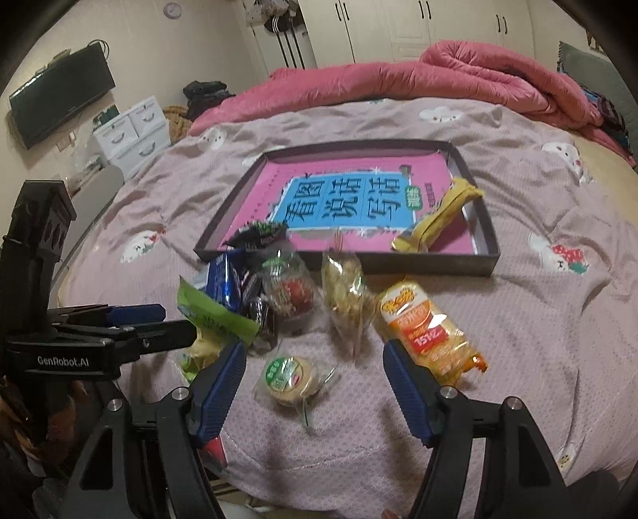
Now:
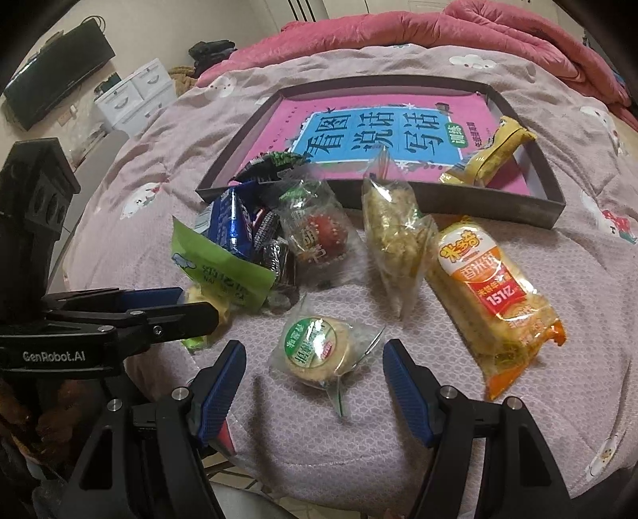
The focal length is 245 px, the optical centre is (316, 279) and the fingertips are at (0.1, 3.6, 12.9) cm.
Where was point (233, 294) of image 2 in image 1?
[226, 339]
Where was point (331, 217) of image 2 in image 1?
[301, 281]
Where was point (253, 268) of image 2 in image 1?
[242, 319]
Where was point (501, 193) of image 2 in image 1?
[436, 255]
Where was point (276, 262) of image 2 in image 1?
[260, 315]
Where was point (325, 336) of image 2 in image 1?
[294, 370]
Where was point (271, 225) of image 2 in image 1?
[255, 285]
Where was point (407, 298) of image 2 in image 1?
[356, 342]
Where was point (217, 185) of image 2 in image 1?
[212, 247]
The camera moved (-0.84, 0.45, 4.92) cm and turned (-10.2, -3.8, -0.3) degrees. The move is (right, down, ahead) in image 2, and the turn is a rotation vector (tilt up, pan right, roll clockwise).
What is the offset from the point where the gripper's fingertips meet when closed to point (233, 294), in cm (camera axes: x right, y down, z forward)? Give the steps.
In image 1: (226, 339)
Lens distortion: too large to triangulate
Depth by eye ≈ 15.1 cm
Right of the camera ≈ -5.3 cm
Down from the camera ≈ 1.0 cm
From the fingertips = (right, down, depth) - fingertips = (-5.3, 1.0, 15.1) - (0.1, 3.6, 12.9) = (-5.4, -2.6, 2.2) cm
Between the fingers? no
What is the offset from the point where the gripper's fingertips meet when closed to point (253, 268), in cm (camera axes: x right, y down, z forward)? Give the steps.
In image 1: (242, 319)
Lens distortion: small
Without the rotation = (242, 319) rotated by (10.2, 3.8, 0.3) degrees = (260, 274)
Shift in x = 260 - 253 = 7 px, too small to triangulate
Depth by eye ≈ 13.7 cm
Right of the camera = (x - centre x) · depth / focal length = (253 - 316) · 13.7 / 245 = -3.5 cm
Down from the camera = (y - centre y) · depth / focal length = (268 - 279) · 13.7 / 245 = -0.6 cm
From the fingertips = (right, down, depth) - fingertips = (-3.5, -0.6, 13.7) - (0.1, 3.6, 12.9) = (-3.6, -4.2, 0.8) cm
Between the fingers? no
